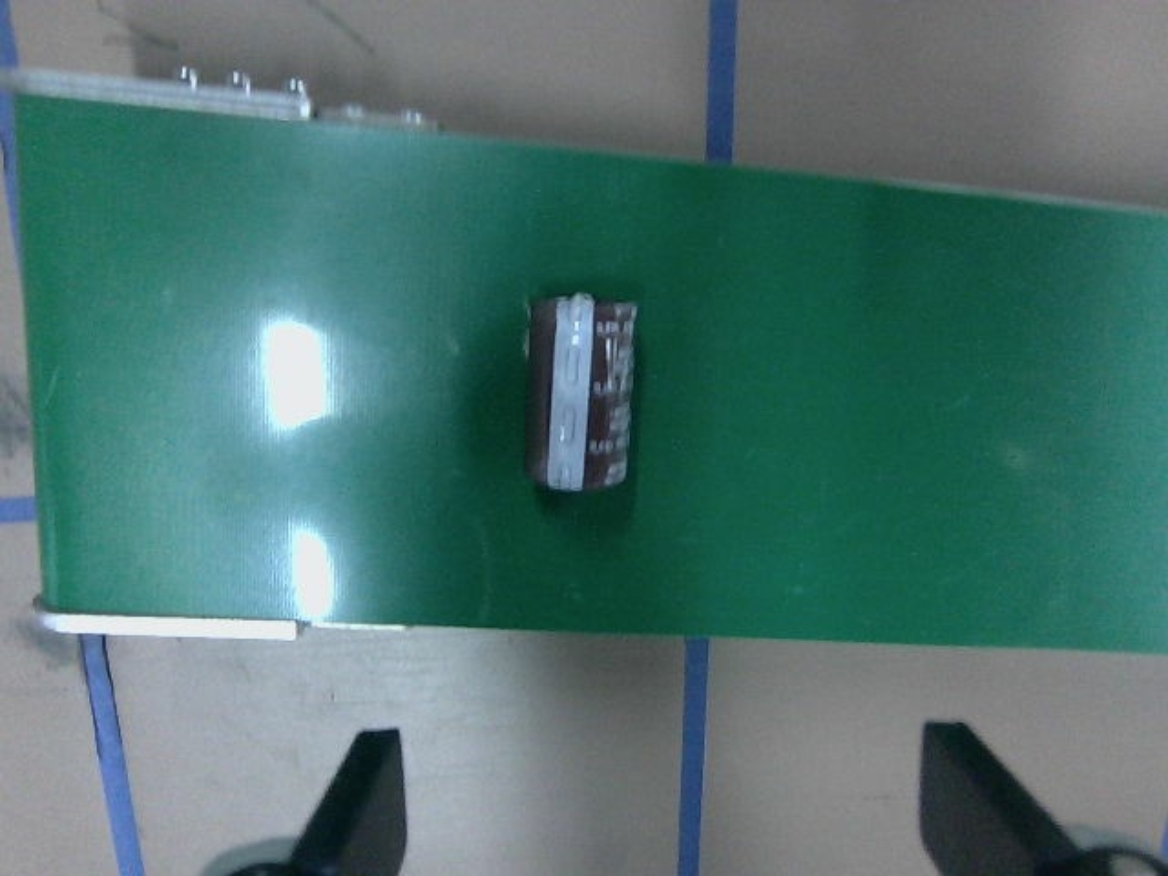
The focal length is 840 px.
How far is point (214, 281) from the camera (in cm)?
23.8
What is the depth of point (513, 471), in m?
0.261
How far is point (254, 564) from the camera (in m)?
0.259
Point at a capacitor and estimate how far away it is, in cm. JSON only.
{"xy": [577, 336], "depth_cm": 24.5}
